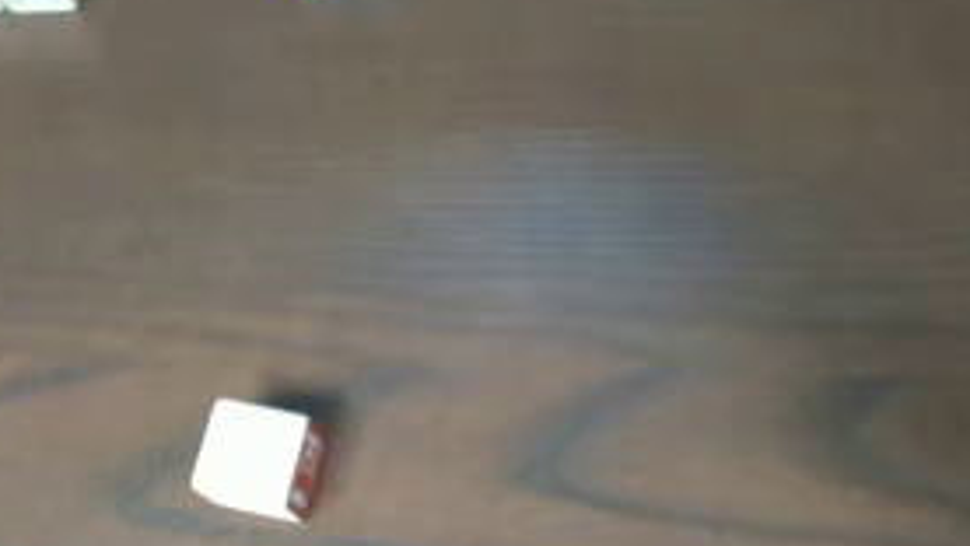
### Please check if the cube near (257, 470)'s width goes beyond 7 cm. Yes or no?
no

